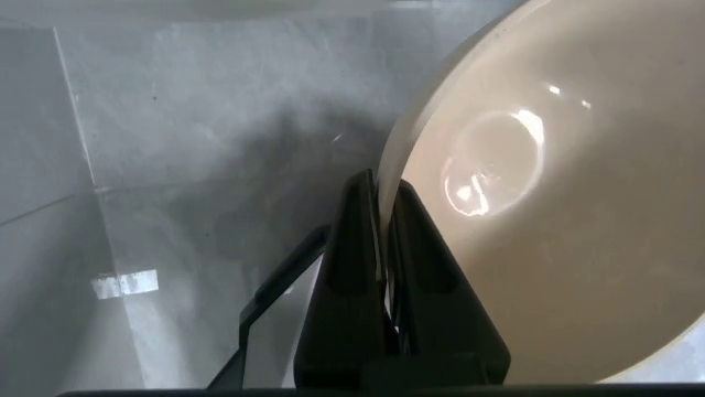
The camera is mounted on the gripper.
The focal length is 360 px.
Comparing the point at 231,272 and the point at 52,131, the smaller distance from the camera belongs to the point at 52,131.
